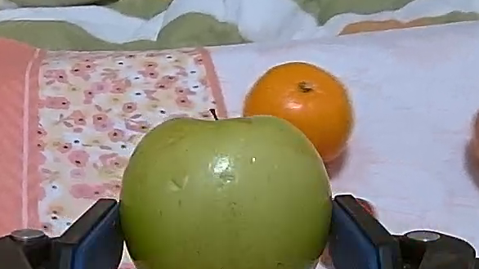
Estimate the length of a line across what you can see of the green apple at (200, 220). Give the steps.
True size ≈ 4.7 cm
Endpoints: (121, 222), (329, 217)
Size in the image = √((329 − 121)² + (222 − 217)²) = 208 px
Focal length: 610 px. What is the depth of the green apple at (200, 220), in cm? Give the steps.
Depth = focal length × true size ÷ size in the image = 610 × 4.7 ÷ 208 = 13.8 cm
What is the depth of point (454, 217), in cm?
31.1
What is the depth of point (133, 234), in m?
0.134
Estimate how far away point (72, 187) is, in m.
0.304
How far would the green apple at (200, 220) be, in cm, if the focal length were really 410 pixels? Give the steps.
Depth = focal length × true size ÷ size in the image = 410 × 4.7 ÷ 208 = 9.3 cm
